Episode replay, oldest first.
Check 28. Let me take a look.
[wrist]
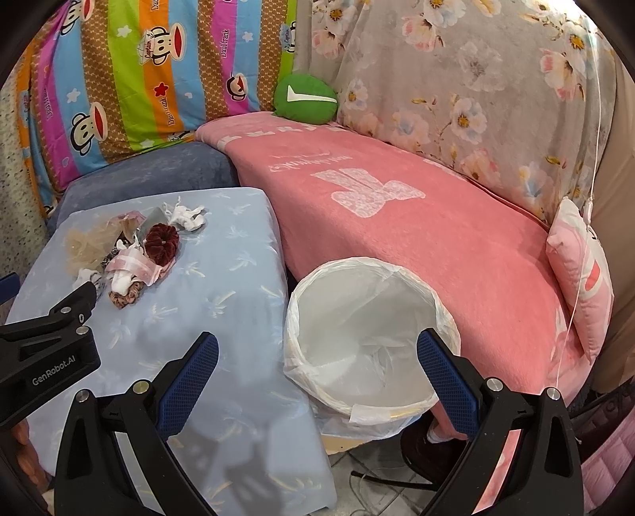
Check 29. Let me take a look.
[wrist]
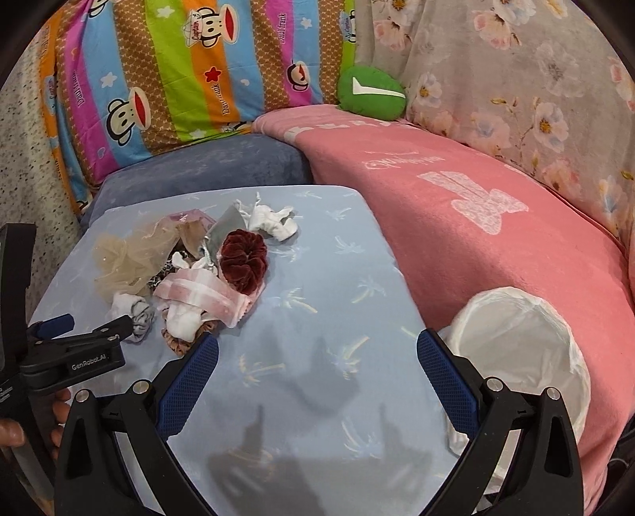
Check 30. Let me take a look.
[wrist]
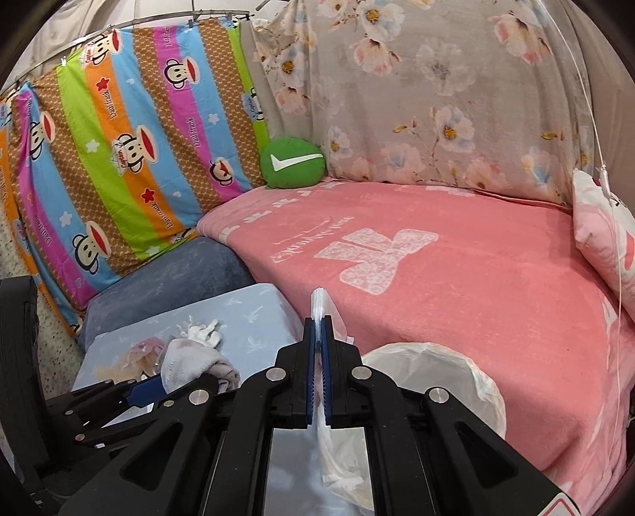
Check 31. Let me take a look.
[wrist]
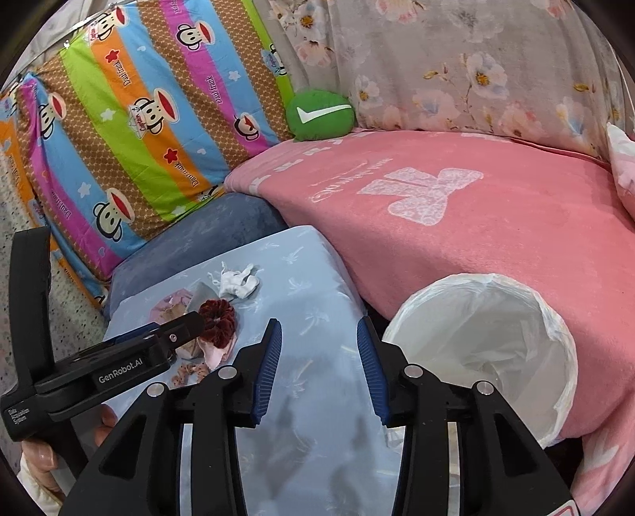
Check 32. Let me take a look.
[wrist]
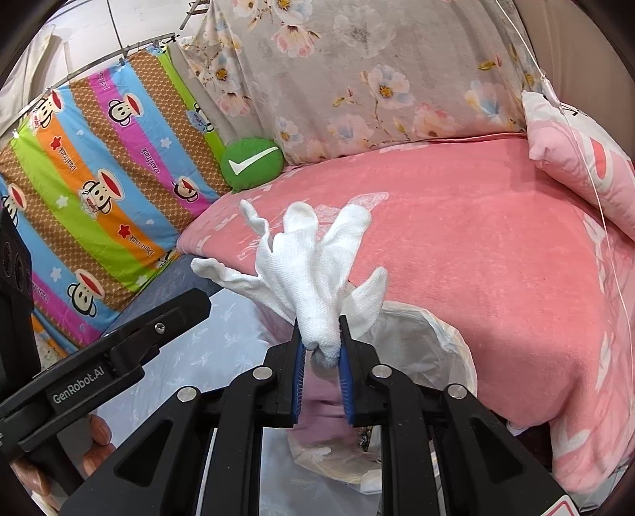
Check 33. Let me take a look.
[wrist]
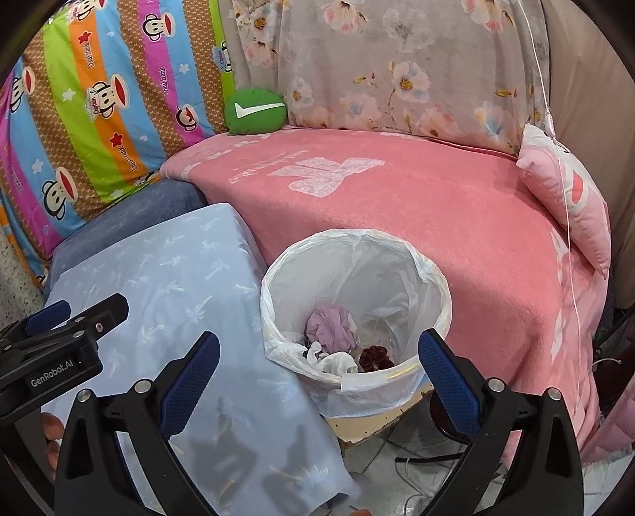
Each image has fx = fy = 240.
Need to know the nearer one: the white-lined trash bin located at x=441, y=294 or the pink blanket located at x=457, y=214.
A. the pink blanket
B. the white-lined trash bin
B.
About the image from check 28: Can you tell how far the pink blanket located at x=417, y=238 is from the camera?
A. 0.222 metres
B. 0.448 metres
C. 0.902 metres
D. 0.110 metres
B.
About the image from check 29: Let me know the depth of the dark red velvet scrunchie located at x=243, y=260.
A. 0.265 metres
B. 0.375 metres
A.
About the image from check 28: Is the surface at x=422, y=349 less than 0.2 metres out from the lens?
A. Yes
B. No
A.
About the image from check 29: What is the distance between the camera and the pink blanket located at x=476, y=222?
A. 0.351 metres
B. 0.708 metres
A.
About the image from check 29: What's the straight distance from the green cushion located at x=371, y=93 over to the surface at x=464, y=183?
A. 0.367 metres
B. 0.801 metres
B.
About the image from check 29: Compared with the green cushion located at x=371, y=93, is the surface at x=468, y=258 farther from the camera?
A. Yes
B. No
B.
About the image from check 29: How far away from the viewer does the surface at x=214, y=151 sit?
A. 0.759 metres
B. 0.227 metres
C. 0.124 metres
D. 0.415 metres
A.
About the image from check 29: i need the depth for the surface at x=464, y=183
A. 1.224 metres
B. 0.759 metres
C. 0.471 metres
C.
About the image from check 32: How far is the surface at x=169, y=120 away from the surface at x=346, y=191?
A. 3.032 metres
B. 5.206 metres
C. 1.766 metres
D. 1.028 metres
D.
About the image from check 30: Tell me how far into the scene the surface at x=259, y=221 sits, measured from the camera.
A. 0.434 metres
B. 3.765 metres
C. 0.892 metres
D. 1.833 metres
C.
